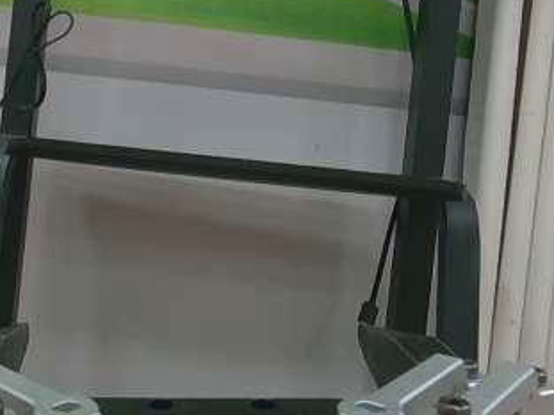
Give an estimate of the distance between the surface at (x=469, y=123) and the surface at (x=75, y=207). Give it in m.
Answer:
0.572 m
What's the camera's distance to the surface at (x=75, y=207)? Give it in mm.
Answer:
975 mm
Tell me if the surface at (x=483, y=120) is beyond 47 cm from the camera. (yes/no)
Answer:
Yes
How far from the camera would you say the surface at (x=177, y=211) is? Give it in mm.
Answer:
1006 mm
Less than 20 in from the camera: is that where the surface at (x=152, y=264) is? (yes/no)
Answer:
No
